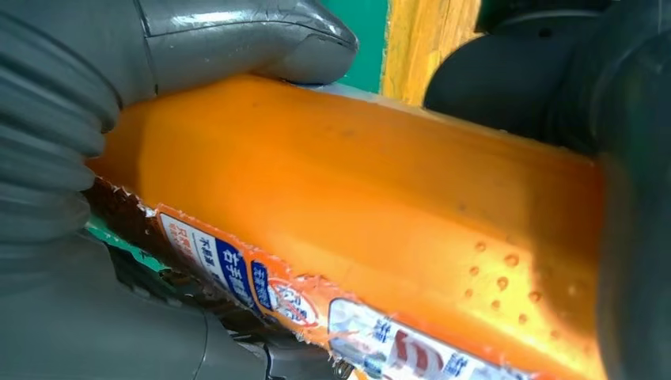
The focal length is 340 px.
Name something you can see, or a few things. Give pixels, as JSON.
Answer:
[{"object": "bottle", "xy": [356, 214]}]

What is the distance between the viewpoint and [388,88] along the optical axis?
0.360 metres
